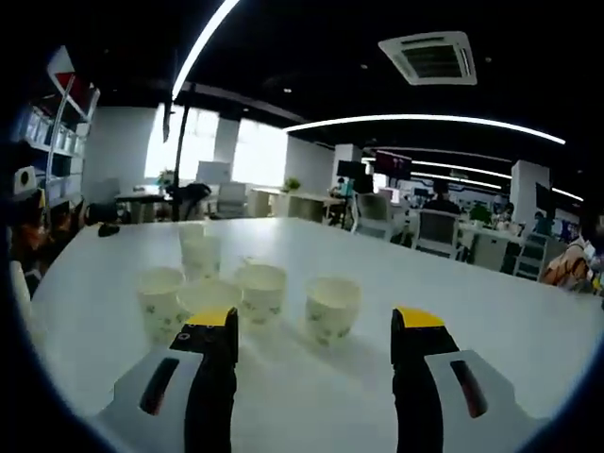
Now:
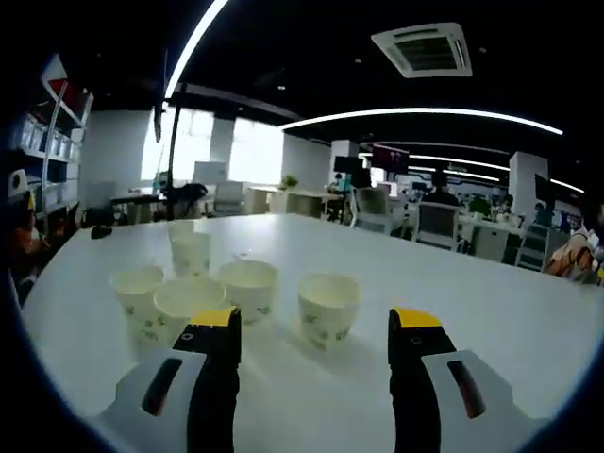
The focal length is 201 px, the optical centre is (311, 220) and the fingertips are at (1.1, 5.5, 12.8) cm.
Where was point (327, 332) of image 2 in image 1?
[330, 330]
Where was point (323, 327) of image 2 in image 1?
[326, 325]
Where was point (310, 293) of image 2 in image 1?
[318, 295]
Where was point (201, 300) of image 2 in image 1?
[218, 301]
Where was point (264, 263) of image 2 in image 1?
[273, 267]
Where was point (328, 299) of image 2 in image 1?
[331, 300]
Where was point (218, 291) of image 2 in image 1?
[236, 293]
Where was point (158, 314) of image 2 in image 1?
[178, 313]
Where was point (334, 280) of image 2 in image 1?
[335, 283]
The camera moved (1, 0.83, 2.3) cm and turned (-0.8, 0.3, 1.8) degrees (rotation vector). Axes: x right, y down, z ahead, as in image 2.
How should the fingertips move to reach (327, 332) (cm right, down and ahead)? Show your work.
In image 1: (330, 330)
Lens distortion: too large to triangulate
Depth by eye ≈ 17.2 cm
Right of the camera ≈ 1.6 cm
Down from the camera ≈ 10.9 cm
From the fingertips = (right, down, depth) - fingertips = (1.6, 10.9, 17.2) - (1.1, 5.5, 12.8) = (0.5, 5.4, 4.4) cm
Between the fingers? no
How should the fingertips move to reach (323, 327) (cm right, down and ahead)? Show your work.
In image 1: (326, 325)
Lens distortion: small
With the camera's turn undone = (326, 325) rotated by (0.8, -0.3, -1.8) degrees = (328, 321)
Disparity in y = 321 - 327 = -6 px, too small to triangulate
Depth by eye ≈ 17.1 cm
Right of the camera ≈ 1.1 cm
Down from the camera ≈ 10.1 cm
From the fingertips = (right, down, depth) - fingertips = (1.1, 10.1, 17.1) - (1.1, 5.5, 12.8) = (0.0, 4.6, 4.3) cm
Between the fingers? no
